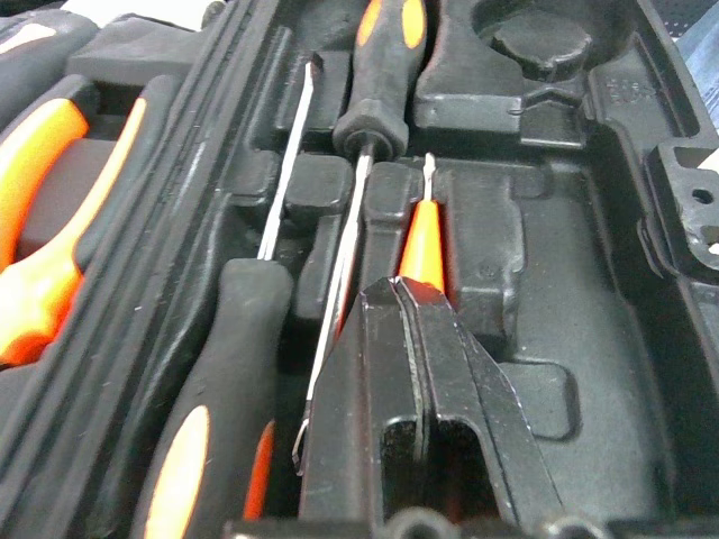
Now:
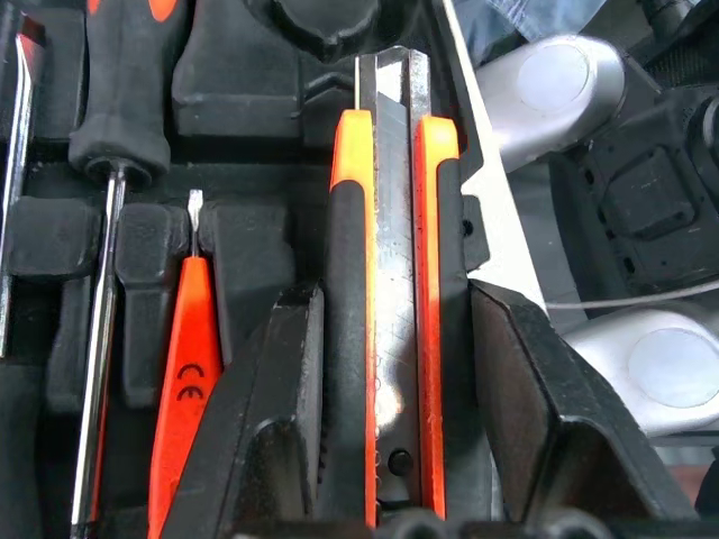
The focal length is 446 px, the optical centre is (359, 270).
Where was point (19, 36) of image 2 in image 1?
[309, 62]
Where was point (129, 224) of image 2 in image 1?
[379, 174]
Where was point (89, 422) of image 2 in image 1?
[328, 322]
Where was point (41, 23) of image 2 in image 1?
[322, 58]
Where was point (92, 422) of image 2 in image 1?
[331, 323]
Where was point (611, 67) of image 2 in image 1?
out of view
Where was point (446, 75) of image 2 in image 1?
[666, 80]
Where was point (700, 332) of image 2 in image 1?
out of view
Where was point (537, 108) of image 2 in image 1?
out of view
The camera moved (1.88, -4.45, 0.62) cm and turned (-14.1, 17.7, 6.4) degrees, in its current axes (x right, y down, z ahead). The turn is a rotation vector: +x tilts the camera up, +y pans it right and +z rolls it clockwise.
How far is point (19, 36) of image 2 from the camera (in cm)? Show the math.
In image 1: (309, 62)
Lens distortion: small
Corrected for the turn = (309, 62) rotated by (14.1, -17.7, -6.4) degrees = (97, -109)
Disparity in y = -109 - 36 = -145 px
Pixels from centre = -109 - 270 = -379 px
Depth = (focal length * move down - pixels from centre * move ahead) / disparity = (446 * (-4.45) - (-379) * 0.62) / (-145) = (-1984.7 - (-234.98)) / (-145) = -1749.72 / (-145) = 12.1 cm
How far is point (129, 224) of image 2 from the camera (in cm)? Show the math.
In image 1: (379, 174)
Lens distortion: small
Corrected for the turn = (379, 174) rotated by (14.1, -17.7, -6.4) degrees = (214, 49)
Disparity in y = 49 - 224 = -175 px
Pixels from centre = 49 - 270 = -221 px
Depth = (focal length * move down - pixels from centre * move ahead) / disparity = (446 * (-4.45) - (-221) * 0.62) / (-175) = (-1984.7 - (-137.02)) / (-175) = -1847.68 / (-175) = 10.6 cm
